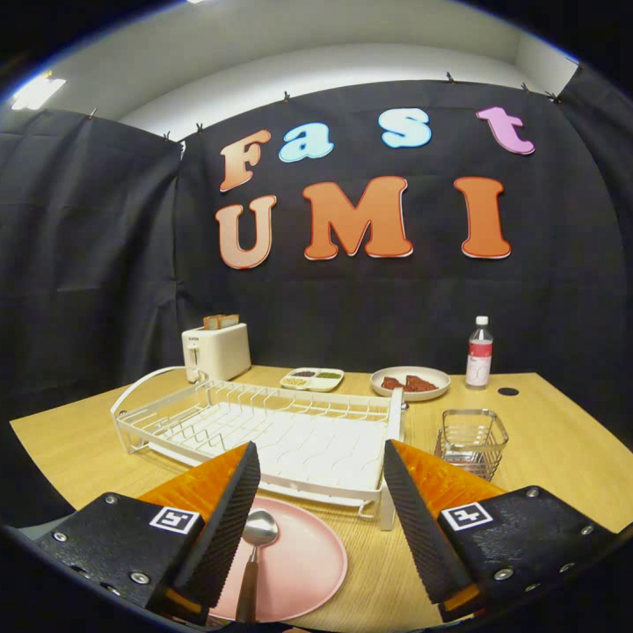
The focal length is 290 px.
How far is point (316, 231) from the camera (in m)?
0.880
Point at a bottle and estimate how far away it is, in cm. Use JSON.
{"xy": [480, 352], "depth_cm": 56.8}
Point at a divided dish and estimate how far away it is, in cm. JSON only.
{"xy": [311, 378], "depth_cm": 71.8}
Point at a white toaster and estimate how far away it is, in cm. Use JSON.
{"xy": [215, 350], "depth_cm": 67.3}
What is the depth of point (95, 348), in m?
0.817
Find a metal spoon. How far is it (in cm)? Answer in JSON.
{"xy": [258, 539], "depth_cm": 19.3}
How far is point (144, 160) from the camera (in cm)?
87.8
